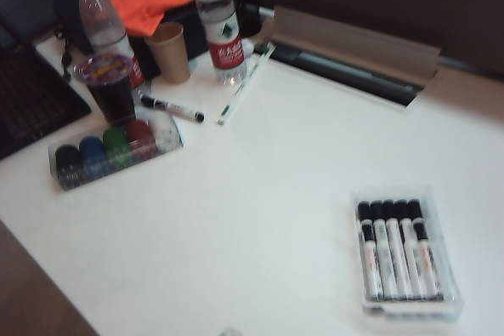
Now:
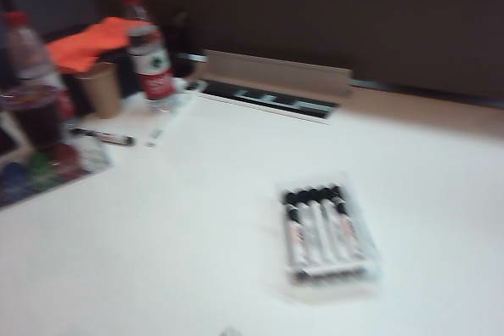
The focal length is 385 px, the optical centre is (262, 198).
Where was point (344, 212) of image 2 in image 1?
[424, 235]
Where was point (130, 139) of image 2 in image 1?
[199, 115]
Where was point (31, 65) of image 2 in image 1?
[102, 28]
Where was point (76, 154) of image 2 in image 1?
[151, 133]
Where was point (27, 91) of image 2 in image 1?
[100, 62]
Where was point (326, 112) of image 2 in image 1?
[408, 97]
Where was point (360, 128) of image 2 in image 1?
[447, 124]
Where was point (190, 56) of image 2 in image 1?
[260, 9]
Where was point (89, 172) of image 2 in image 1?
[162, 152]
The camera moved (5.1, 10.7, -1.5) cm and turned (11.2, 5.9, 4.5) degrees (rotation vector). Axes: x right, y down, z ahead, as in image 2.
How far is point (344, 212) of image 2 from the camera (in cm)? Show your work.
Match in image 1: (424, 235)
Lens distortion: small
Corrected for the turn = (424, 235) rotated by (-11.2, -5.9, -4.5) degrees = (389, 299)
Disparity in y = 299 - 212 = 87 px
Pixels from centre = 299 - 198 = 101 px
Depth = (focal length · move down - pixels from centre · move ahead) / disparity = (385 · 10.7 - 101 · (-1.5)) / 87 = (4119.5 - (-151.5)) / 87 = 4271 / 87 = 49.1 cm
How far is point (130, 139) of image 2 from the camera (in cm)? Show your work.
Match in image 1: (199, 115)
Lens distortion: small
Corrected for the turn = (199, 115) rotated by (-11.2, -5.9, -4.5) degrees = (156, 197)
Disparity in y = 197 - 139 = 58 px
Pixels from centre = 197 - 198 = -1 px
Depth = (focal length · move down - pixels from centre · move ahead) / disparity = (385 · 10.7 - (-1) · (-1.5)) / 58 = (4119.5 - 1.5) / 58 = 4118 / 58 = 71.0 cm
